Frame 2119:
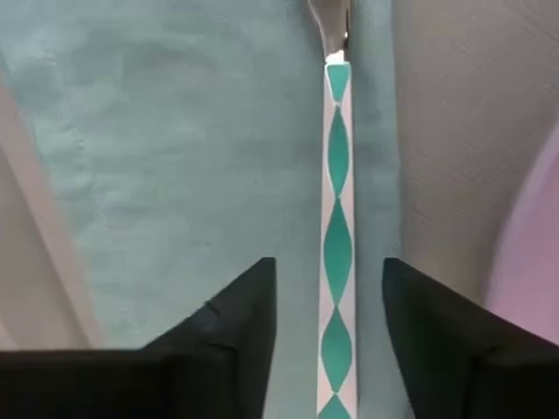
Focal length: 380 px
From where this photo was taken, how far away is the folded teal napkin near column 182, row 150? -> 12.7 centimeters
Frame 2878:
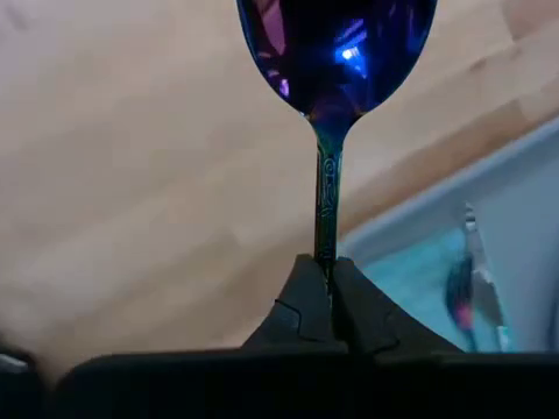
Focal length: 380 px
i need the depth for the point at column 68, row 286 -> 26.8 centimeters
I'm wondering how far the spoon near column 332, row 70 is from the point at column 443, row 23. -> 29.3 centimeters
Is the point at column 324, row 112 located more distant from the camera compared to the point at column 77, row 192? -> No
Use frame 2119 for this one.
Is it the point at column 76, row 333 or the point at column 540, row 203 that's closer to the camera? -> The point at column 540, row 203
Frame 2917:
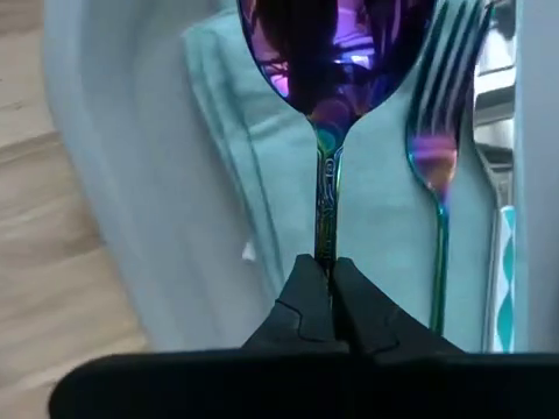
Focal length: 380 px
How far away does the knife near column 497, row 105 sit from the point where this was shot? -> 15.1 centimeters
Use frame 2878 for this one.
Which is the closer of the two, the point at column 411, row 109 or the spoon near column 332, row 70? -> The spoon near column 332, row 70
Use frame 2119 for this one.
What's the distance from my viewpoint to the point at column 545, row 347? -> 5.9 centimeters
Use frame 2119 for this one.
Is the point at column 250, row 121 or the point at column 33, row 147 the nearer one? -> The point at column 250, row 121
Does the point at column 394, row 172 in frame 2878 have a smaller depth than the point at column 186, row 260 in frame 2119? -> No
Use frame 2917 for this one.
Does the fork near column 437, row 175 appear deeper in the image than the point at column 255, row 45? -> Yes
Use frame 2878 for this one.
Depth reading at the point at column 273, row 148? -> 29.1 centimeters
